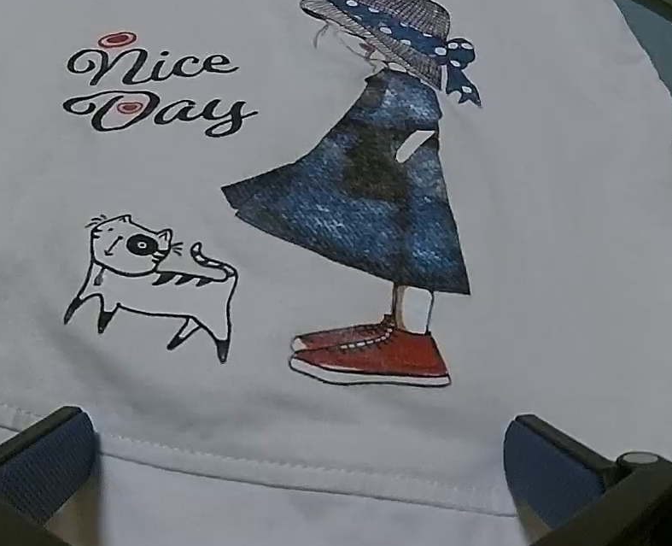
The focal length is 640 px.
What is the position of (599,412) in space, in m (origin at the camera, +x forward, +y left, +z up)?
(0.160, -0.072, -0.038)

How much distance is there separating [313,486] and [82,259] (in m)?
0.09

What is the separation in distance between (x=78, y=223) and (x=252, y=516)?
0.10m

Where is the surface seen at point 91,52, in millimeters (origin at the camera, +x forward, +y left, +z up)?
(230, 97, 88)

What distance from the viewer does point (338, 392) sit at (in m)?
0.16

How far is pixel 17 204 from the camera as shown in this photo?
0.18 m

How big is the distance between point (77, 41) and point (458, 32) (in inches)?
6.25

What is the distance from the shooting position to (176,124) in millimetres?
208

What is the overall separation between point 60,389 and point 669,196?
0.21 meters

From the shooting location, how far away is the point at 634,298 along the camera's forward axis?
18.2 centimetres

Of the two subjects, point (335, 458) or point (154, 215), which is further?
point (154, 215)

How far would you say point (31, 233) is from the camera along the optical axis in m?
0.18

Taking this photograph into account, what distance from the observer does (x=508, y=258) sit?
0.19 metres

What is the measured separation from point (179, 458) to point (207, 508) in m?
0.01

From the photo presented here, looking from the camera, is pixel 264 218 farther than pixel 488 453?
Yes

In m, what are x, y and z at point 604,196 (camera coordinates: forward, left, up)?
(0.205, -0.093, 0.026)

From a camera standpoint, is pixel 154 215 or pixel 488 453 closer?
pixel 488 453

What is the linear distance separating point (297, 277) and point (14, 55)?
0.525 ft

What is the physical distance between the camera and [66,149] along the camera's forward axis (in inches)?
7.83

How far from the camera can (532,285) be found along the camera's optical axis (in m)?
0.18

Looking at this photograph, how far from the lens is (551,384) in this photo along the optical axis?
0.539 ft
